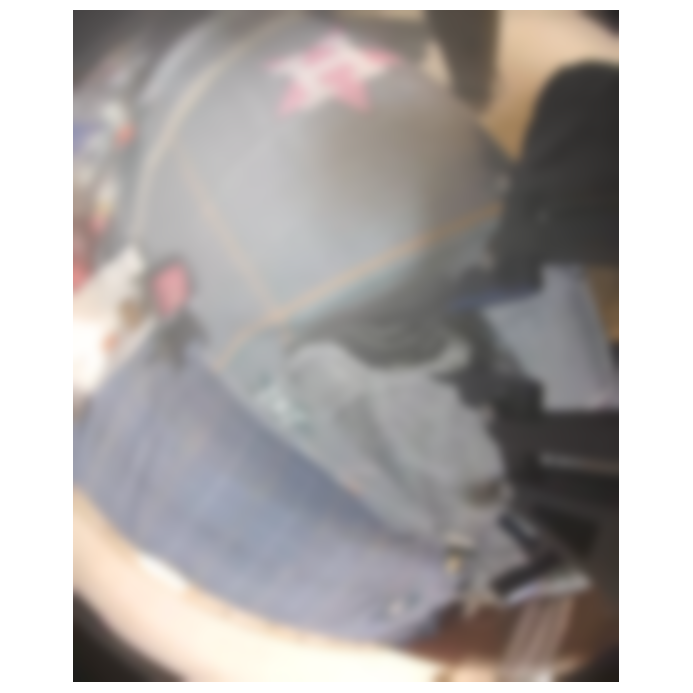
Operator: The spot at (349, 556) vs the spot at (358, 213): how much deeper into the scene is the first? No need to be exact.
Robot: 32 centimeters
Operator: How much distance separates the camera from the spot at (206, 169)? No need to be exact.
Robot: 14 centimeters
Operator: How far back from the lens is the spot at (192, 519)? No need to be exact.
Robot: 33 centimeters
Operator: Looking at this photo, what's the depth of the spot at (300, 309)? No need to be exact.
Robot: 20 centimeters
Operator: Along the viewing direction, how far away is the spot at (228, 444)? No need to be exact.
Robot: 42 centimeters
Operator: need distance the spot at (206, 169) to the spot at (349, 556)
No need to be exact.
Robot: 70 centimeters
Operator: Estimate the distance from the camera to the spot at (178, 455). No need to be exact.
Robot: 35 centimeters
